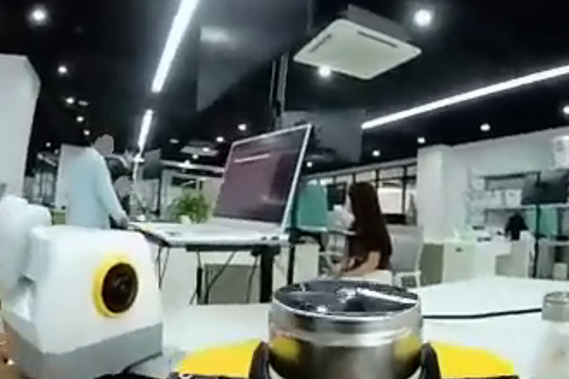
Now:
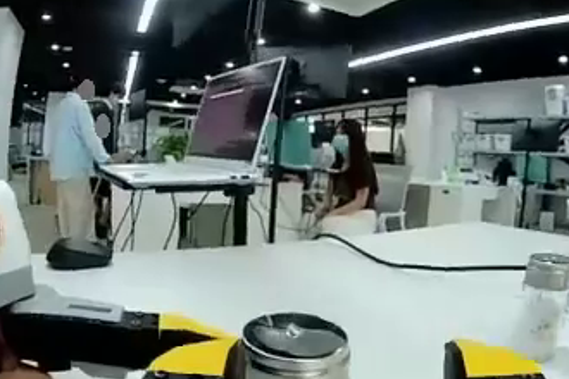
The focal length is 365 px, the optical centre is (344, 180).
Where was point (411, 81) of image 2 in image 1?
[420, 142]
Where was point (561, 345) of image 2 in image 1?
out of view
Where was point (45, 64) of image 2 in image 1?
[57, 117]
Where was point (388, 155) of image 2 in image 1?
[400, 216]
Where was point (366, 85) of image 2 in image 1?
[377, 147]
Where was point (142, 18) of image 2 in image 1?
[157, 76]
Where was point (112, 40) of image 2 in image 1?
[127, 97]
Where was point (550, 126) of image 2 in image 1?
[559, 178]
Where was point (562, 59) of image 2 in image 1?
[568, 109]
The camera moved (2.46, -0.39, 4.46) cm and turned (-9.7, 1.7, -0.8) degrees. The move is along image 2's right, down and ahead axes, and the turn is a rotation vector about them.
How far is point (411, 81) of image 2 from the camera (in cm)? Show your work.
Same point in image 1: (420, 142)
Lens distortion: small
With the camera's turn undone = (420, 142) rotated by (9.7, -1.7, 0.8) degrees = (412, 79)
Parallax in y = 79 - 81 = -2 px, too small to triangulate
Depth by eye ≈ 558.7 cm
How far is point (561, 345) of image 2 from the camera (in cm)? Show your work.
Same point in image 1: out of view, so can't triangulate
Depth by eye ≈ 27.7 cm
